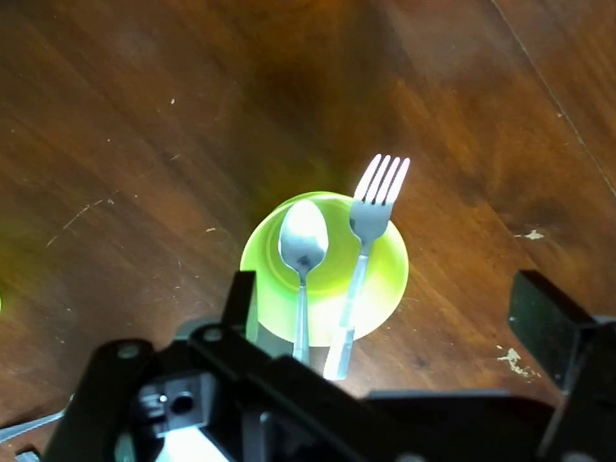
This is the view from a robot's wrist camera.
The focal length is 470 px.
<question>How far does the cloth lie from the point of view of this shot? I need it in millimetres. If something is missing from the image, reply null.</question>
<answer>null</answer>
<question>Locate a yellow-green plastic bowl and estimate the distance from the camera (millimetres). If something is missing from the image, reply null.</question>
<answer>387,276, 345 millimetres</answer>
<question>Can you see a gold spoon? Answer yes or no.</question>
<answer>no</answer>
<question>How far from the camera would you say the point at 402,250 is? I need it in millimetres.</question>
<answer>327 millimetres</answer>
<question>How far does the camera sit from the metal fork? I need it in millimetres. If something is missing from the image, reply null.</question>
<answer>316 millimetres</answer>
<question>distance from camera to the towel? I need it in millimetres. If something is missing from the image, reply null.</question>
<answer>null</answer>
